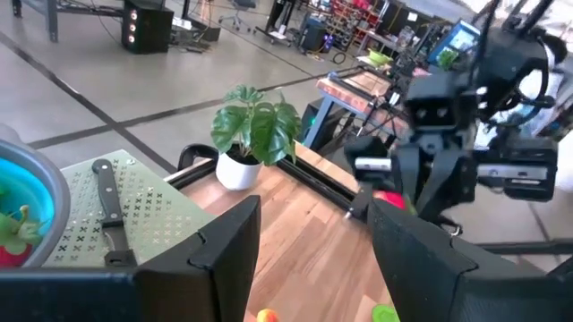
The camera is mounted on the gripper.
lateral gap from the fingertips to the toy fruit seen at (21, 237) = left: 22.5 cm
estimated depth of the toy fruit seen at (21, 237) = 23.0 cm
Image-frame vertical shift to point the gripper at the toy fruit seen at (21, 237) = down
